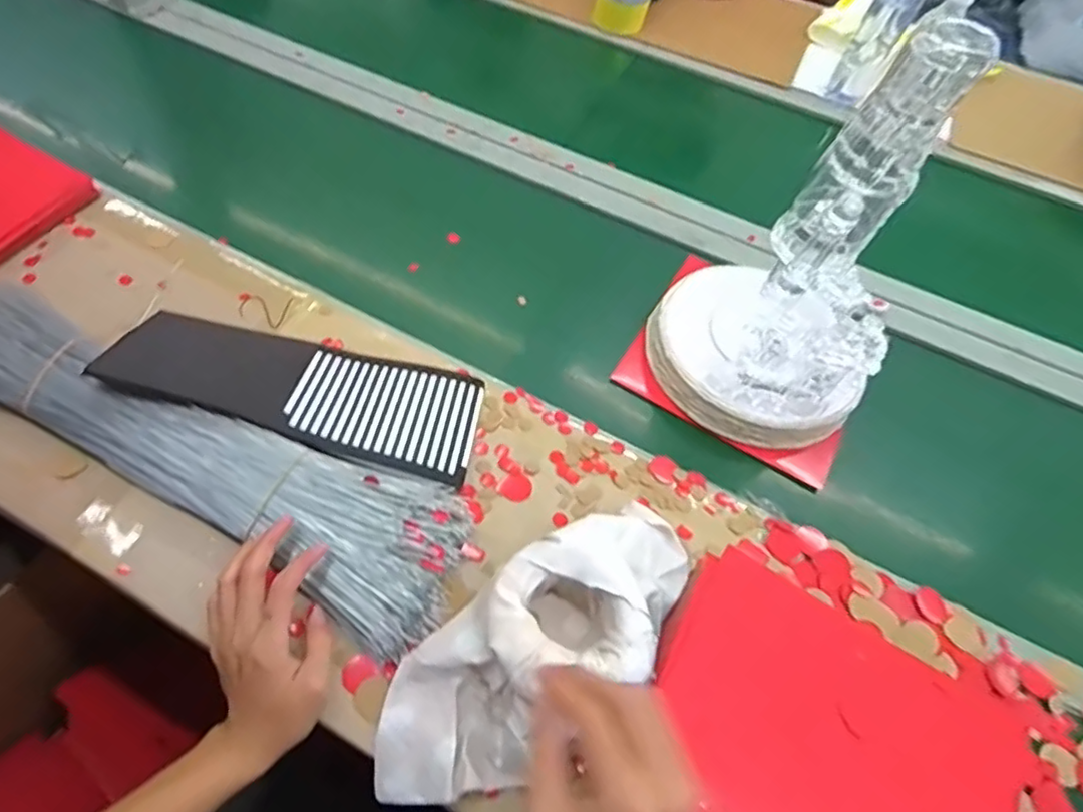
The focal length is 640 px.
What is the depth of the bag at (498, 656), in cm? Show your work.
Edge pixels: (375, 796), (681, 543)
True size ≈ 29.1 cm
Apparent size = √((681 - 375)² + (796 - 543)²) = 397 px
Distance from the camera = focal length · true size / apparent size = 640 · 29.1 / 397 = 46.9 cm
